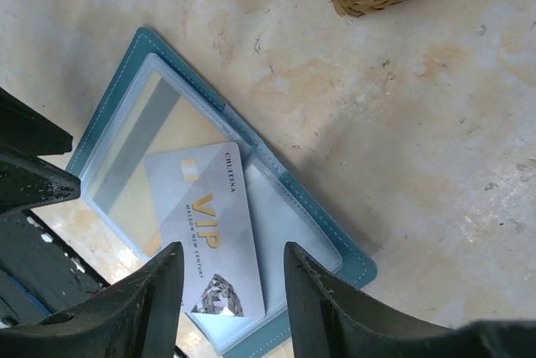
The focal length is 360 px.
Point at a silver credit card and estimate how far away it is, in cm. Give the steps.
Position in the image: (196, 174)
Endpoints: (190, 149), (217, 314)
Size in the image = √((217 − 190)² + (314 − 149)²) = 167 px
Physical size ≈ 8.6 cm
Distance from the camera = focal length × physical size ÷ size in the image = 360 × 8.6 ÷ 167 = 18.5 cm
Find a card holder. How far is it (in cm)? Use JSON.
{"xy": [118, 139], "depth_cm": 18.6}
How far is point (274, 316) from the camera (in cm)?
17.4
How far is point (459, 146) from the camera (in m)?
0.133
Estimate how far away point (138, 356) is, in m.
0.079
